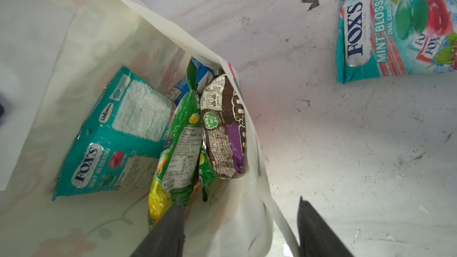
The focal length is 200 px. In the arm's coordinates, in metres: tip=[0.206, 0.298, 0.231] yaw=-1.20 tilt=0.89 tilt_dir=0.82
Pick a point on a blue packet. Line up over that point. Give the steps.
Blue packet: at (112, 158)
Going straight down, the gripper lands at: (306, 181)
Gap right in the image ≈ -0.170 m
Gap up in the image ≈ 0.027 m
Image right, in the arm's axes = (cos(yaw), sin(yaw)) = (cos(-1.20), sin(-1.20)) = (0.362, -0.932)
Image up, in the arm's axes = (-sin(yaw), cos(yaw)) = (0.932, 0.362)
Move = gap right * image right + gap up * image up = -0.170 * (0.362, -0.932) + 0.027 * (0.932, 0.362) = (-0.036, 0.168) m
New position = tip + move = (0.206, 0.298) + (-0.036, 0.168) = (0.170, 0.466) m
Distance to move = sqrt((-0.036)^2 + 0.168^2) = 0.172 m
Lined up to begin with (within 0.02 m)? 0.172 >= 0.02, so no
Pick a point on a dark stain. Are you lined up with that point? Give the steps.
Dark stain: at (312, 0)
Going straight down, the gripper lands at: (306, 181)
Gap right in the image ≈ 0.039 m
Gap up in the image ≈ 0.274 m
Image right, in the arm's axes = (cos(yaw), sin(yaw)) = (cos(-1.20), sin(-1.20)) = (0.362, -0.932)
Image up, in the arm's axes = (-sin(yaw), cos(yaw)) = (0.932, 0.362)
Move = gap right * image right + gap up * image up = 0.039 * (0.362, -0.932) + 0.274 * (0.932, 0.362) = (0.269, 0.063) m
New position = tip + move = (0.206, 0.298) + (0.269, 0.063) = (0.475, 0.361) m
Distance to move = sqrt(0.269^2 + 0.063^2) = 0.276 m
Lined up (within 0.02 m)? 0.276 >= 0.02, so no
